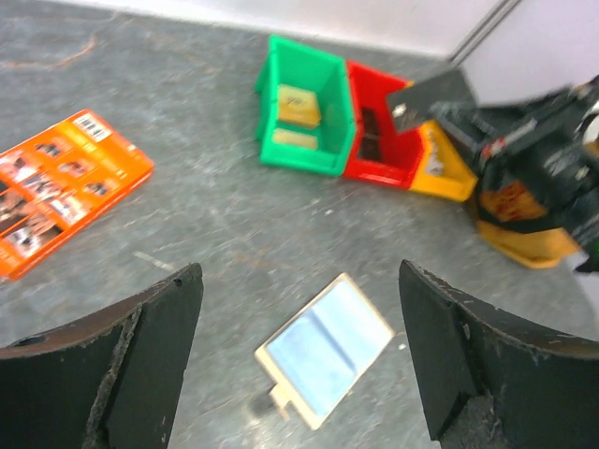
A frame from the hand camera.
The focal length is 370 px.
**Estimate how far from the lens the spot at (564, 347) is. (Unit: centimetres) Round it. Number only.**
7

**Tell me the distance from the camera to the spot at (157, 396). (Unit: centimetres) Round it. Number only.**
10

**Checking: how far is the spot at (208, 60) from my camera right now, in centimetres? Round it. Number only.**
55

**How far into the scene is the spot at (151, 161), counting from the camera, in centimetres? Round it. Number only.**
44

